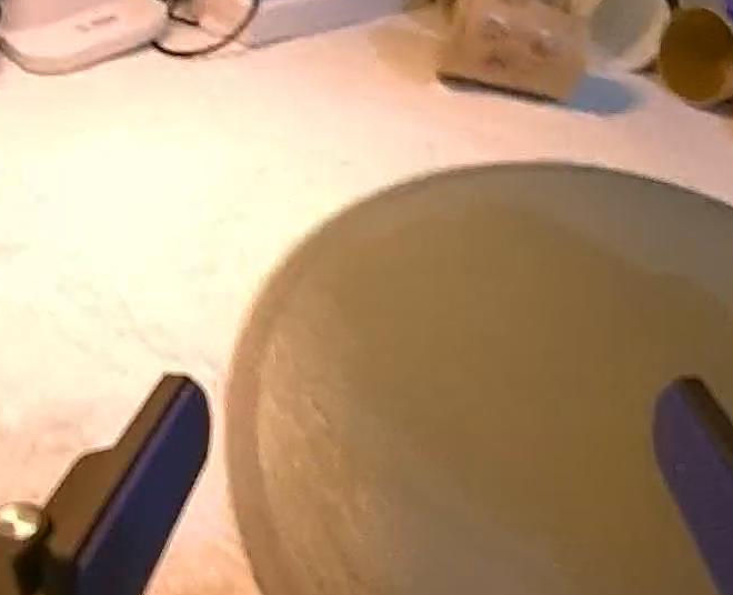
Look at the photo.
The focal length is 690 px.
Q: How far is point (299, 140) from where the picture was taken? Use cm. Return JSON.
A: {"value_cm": 32.5}
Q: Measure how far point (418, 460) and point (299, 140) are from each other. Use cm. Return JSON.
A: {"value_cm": 18.4}
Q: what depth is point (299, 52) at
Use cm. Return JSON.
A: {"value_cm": 40.3}
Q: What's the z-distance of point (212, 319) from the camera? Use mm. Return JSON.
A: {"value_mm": 231}
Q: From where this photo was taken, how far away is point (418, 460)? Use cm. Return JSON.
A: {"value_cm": 19.9}
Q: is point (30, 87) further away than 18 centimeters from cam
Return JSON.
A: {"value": true}
